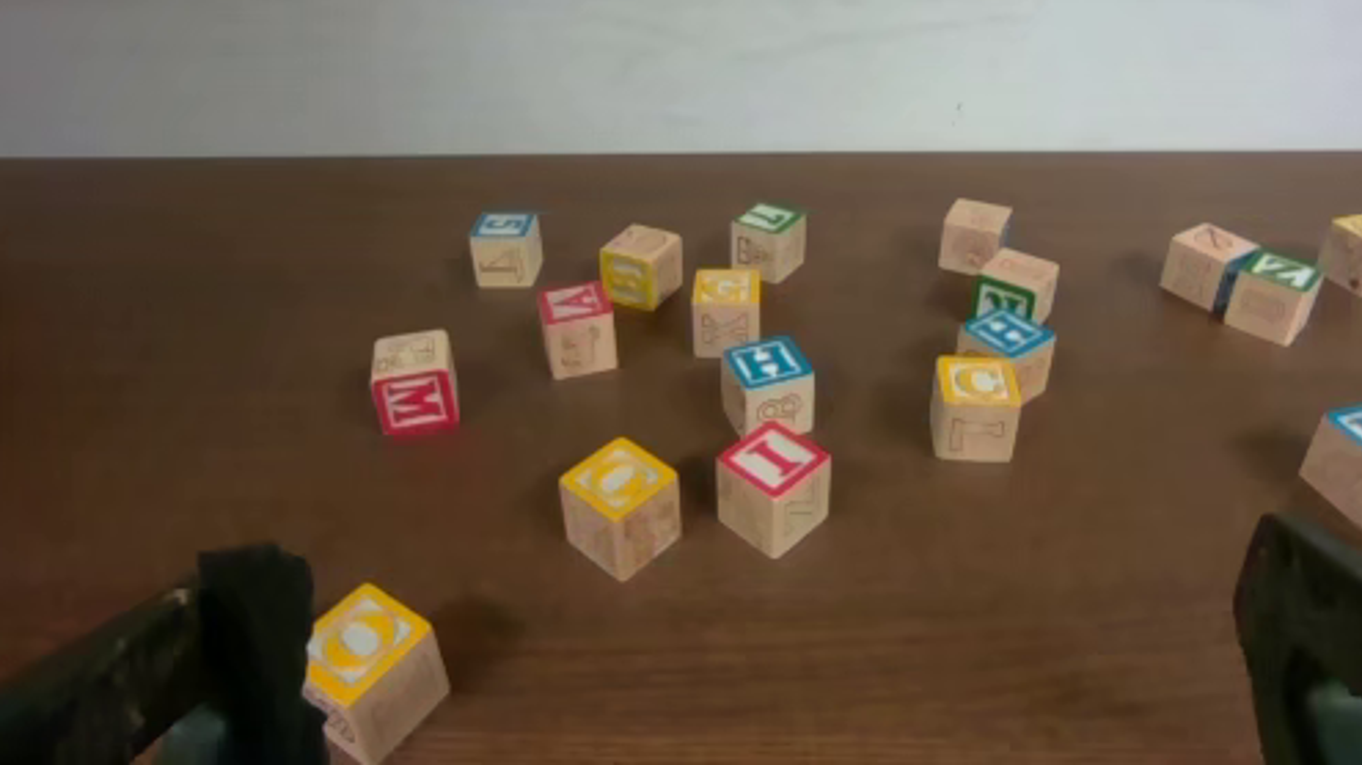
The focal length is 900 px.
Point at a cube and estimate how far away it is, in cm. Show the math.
Pixel: (774, 471)
Endpoints: (732, 527), (816, 444)
Span in the image = sqrt((816 - 732)^2 + (527 - 444)^2) = 118 px
Real span: about 4.3 cm
Distance from the camera = focal length * real span / span in the image = 900 * 4.3 / 118 = 32.8 cm
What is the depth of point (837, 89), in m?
0.619
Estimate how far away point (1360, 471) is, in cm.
32.5
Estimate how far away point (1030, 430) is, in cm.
37.7
